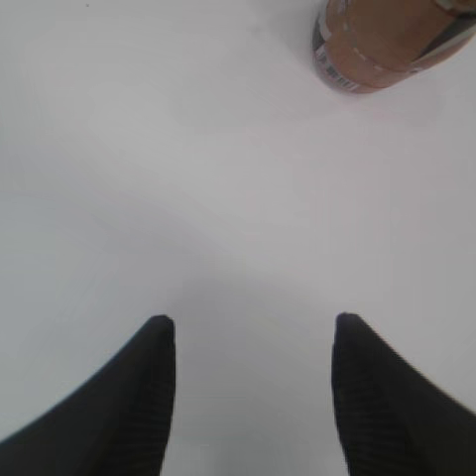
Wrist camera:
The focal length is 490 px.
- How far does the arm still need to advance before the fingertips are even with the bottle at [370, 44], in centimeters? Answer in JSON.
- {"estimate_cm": 12.5}
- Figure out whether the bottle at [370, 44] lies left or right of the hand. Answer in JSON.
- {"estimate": "right"}
